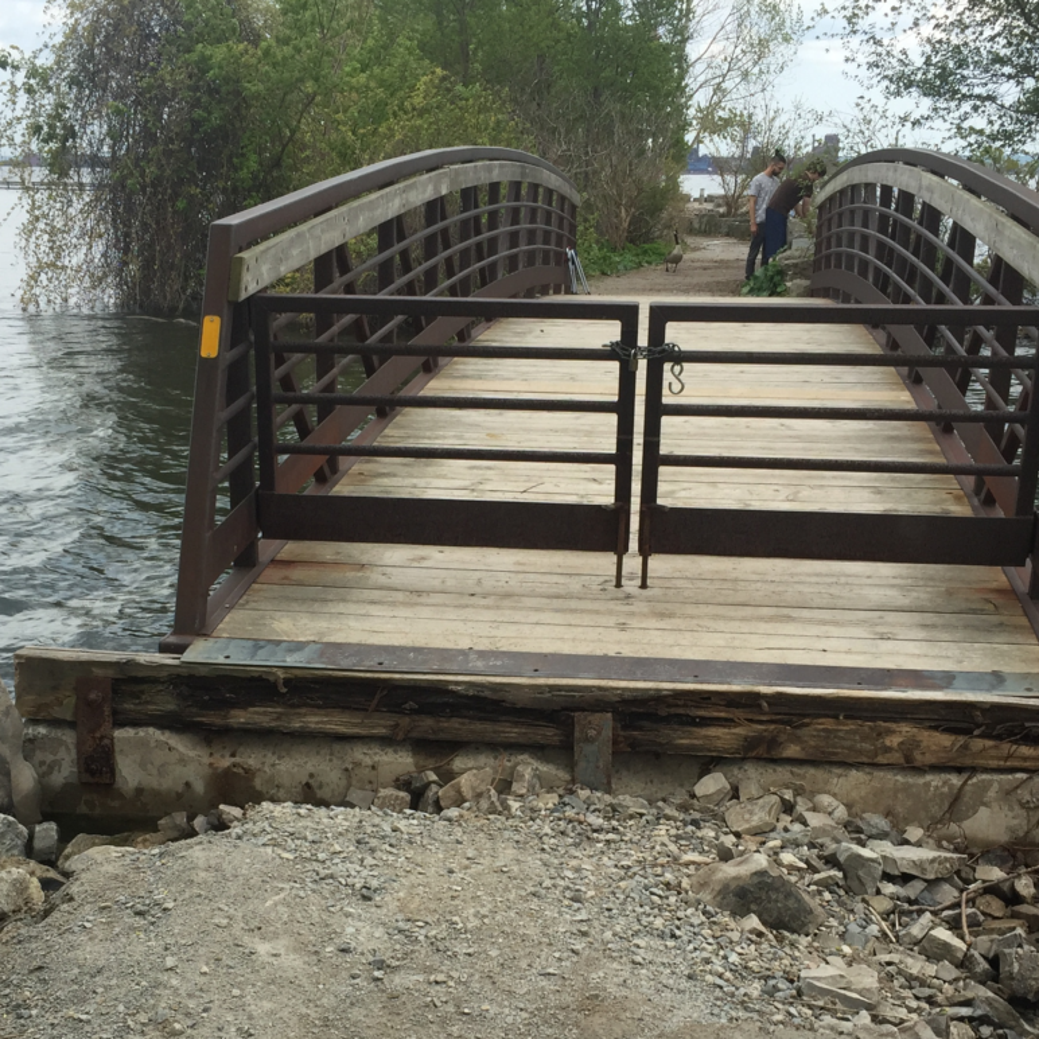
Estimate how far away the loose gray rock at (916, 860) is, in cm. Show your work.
Endpoints: (867, 844), (965, 860)
Physical span: about 32.3 cm
Span in the image = sqrt((965 - 867)^2 + (860 - 844)^2) = 99 px
Focal length: about 1350 px
Distance from the camera = focal length * physical span / span in the image = 1350 * 32.3 / 99 = 440.5 cm
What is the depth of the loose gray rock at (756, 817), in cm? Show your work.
Endpoints: (725, 820), (781, 809)
Physical span: about 19.1 cm
Span in the image = sqrt((781 - 725)^2 + (820 - 809)^2) = 57 px
Distance from the camera = focal length * physical span / span in the image = 1350 * 19.1 / 57 = 452.4 cm
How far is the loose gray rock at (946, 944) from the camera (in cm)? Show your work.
Endpoints: (922, 938), (964, 956)
Physical span: about 13.4 cm
Span in the image = sqrt((964 - 922)^2 + (956 - 938)^2) = 46 px
Distance from the camera = focal length * physical span / span in the image = 1350 * 13.4 / 46 = 393.3 cm
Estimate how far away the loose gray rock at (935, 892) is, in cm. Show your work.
Endpoints: (906, 894), (960, 893)
Physical span: about 17.3 cm
Span in the image = sqrt((960 - 906)^2 + (894 - 893)^2) = 54 px
Distance from the camera = focal length * physical span / span in the image = 1350 * 17.3 / 54 = 432.5 cm
